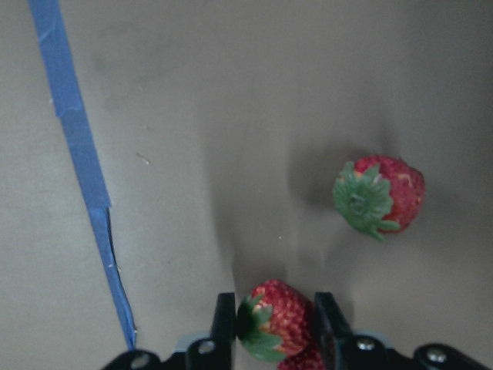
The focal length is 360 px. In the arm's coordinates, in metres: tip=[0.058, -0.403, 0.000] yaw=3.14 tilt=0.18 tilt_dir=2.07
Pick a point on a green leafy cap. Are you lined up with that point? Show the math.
Green leafy cap: at (249, 327)
Where the gripper would land: (274, 315)
Error right in the image ≈ -0.013 m
Error up in the image ≈ 0.006 m (measured in the arm's xy plane; from this camera angle, the point appears below the landing spot)
Image right, in the arm's axes = (cos(yaw), sin(yaw)) = (cos(3.14), sin(3.14)) = (-1.000, 0.002)
Image up, in the arm's axes = (-sin(yaw), cos(yaw)) = (-0.002, -1.000)
Move = error right × image right + error up × image up = -0.013 × (-1.000, 0.002) + 0.006 × (-0.002, -1.000) = (0.013, -0.006) m
New position = tip + move = (0.058, -0.403) + (0.013, -0.006) = (0.071, -0.409) m
Distance to move = √(0.013² + (-0.006)²) = 0.014 m
Lined up (within 0.02 m)? 0.014 < 0.02, so yes
